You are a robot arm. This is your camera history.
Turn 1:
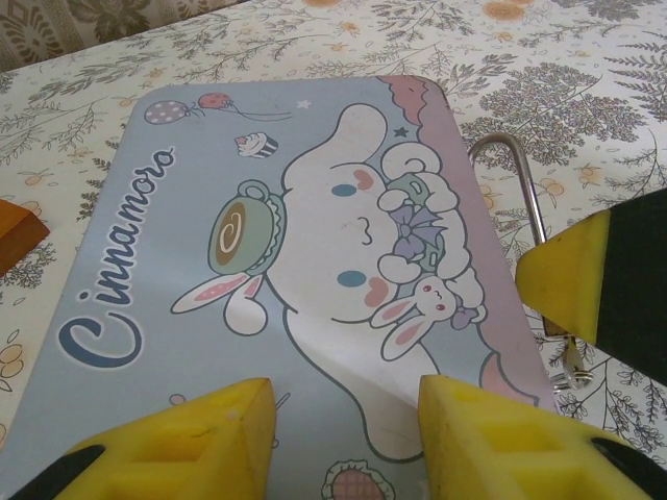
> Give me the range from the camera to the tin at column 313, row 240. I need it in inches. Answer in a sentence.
The tin at column 313, row 240 has a depth from the camera of 4.9 inches.
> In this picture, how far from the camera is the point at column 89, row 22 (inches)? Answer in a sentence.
From where the picture was taken, the point at column 89, row 22 is about 13.9 inches away.
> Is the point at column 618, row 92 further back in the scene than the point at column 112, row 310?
Yep
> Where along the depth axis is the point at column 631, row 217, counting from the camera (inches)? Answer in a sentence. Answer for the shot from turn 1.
The point at column 631, row 217 is at a depth of 3.7 inches.
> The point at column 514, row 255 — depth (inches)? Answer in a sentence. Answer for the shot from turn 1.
From the lens, the point at column 514, row 255 is about 8.5 inches away.
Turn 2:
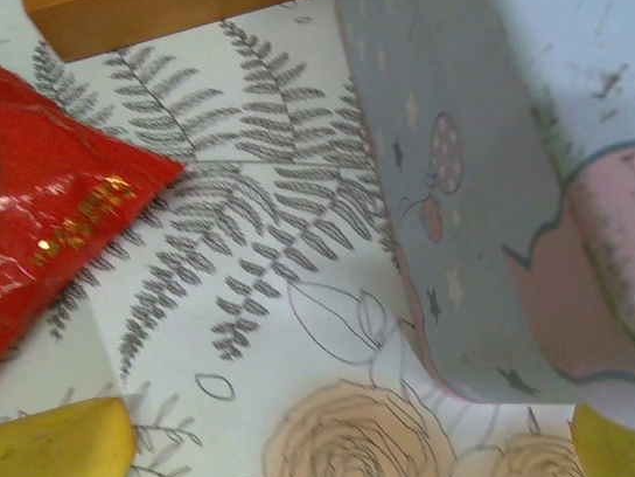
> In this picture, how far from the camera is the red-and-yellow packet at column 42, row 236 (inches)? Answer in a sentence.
The depth of the red-and-yellow packet at column 42, row 236 is 3.9 inches.
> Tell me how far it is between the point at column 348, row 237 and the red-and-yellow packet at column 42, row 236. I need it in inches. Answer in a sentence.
The Euclidean distance from the point at column 348, row 237 to the red-and-yellow packet at column 42, row 236 measures 2.6 inches.
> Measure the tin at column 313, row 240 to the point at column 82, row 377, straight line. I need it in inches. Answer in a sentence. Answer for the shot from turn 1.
Between the tin at column 313, row 240 and the point at column 82, row 377, the distance is 2.8 inches.
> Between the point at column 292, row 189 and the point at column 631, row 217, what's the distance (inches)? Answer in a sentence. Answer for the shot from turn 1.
The segment joining the point at column 292, row 189 and the point at column 631, row 217 has a length of 3.7 inches.
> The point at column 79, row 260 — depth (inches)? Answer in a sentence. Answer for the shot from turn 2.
The range from the camera to the point at column 79, row 260 is 4.1 inches.
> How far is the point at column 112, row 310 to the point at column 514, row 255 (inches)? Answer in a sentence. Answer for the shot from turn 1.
The segment joining the point at column 112, row 310 and the point at column 514, row 255 has a length of 7.5 inches.
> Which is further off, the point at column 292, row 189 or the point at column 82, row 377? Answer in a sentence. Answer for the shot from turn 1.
Between the point at column 292, row 189 and the point at column 82, row 377, the one lying at greater depth is the point at column 292, row 189.
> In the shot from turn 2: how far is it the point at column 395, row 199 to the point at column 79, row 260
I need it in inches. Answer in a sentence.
distance from the point at column 395, row 199 to the point at column 79, row 260 is roughly 2.8 inches
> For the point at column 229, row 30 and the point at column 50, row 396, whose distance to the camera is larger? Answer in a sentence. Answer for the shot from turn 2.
Between the point at column 50, row 396 and the point at column 229, row 30, the one that lies farther from the camera is the point at column 229, row 30.
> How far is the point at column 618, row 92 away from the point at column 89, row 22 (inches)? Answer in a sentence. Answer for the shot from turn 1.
The point at column 618, row 92 and the point at column 89, row 22 are 17.5 inches apart.
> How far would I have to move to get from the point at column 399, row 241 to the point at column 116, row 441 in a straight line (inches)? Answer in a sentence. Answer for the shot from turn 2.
The point at column 116, row 441 lies at a distance from the point at column 399, row 241 of about 2.9 inches.
